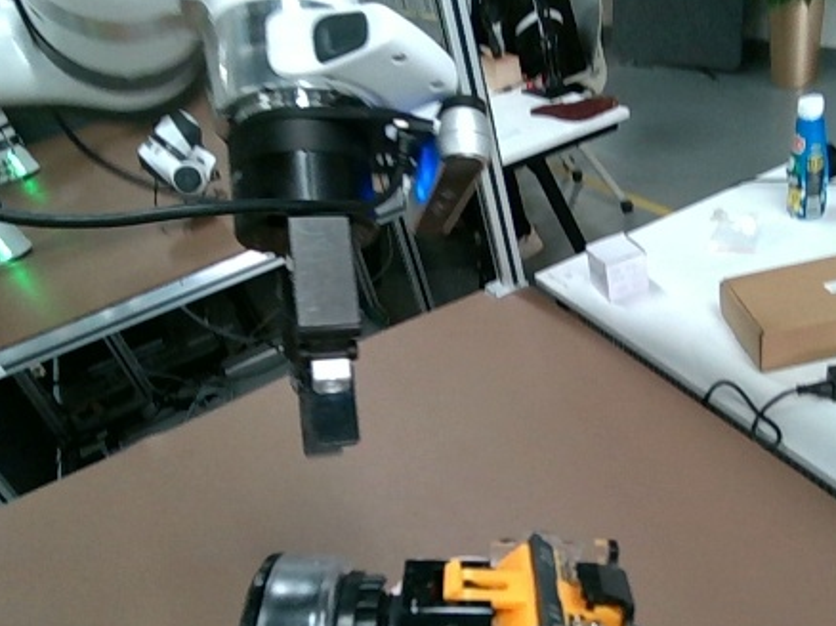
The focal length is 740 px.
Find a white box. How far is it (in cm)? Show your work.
Pixel: (617, 258)
Edge pixels: (589, 273), (646, 263)
Size in pixels = √((646 − 589)² + (273 − 263)²) = 58 px
Actual size ≈ 10.0 cm
Distance = focal length × actual size ÷ size in pixels = 740 × 10.0 ÷ 58 = 127.6 cm
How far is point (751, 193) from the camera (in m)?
1.514
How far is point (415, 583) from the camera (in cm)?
13.6
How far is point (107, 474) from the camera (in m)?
1.167
